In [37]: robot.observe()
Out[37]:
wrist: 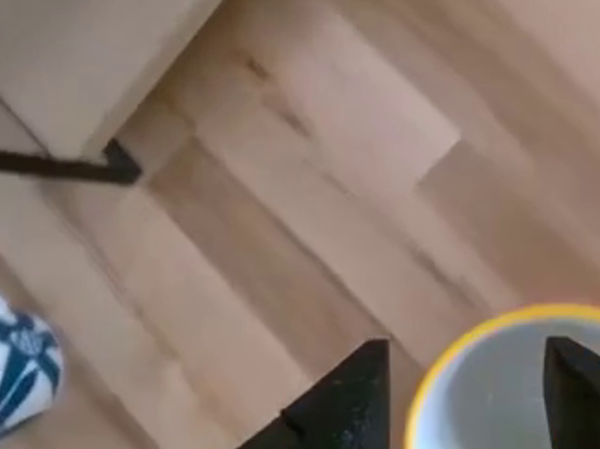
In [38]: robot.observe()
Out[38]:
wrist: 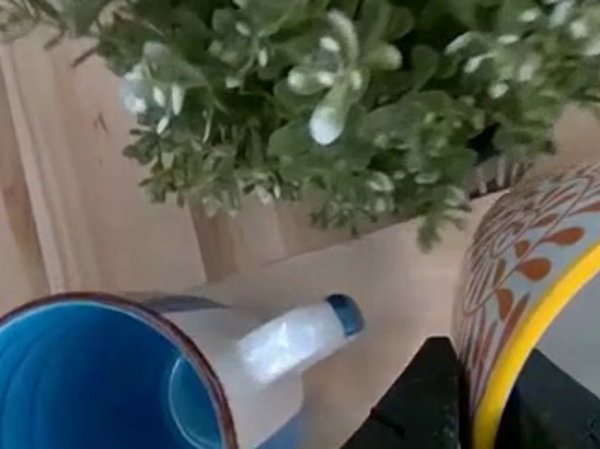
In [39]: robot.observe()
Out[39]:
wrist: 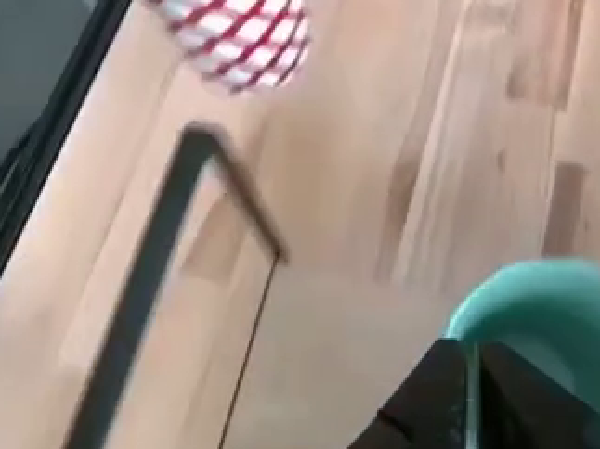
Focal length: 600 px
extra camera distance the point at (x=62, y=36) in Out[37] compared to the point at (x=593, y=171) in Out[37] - 5.1 cm
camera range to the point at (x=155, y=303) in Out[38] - 17.8 cm
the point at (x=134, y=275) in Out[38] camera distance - 33.7 cm
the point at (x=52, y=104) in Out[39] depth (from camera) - 44.1 cm
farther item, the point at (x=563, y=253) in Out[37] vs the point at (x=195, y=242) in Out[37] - the point at (x=195, y=242) in Out[37]
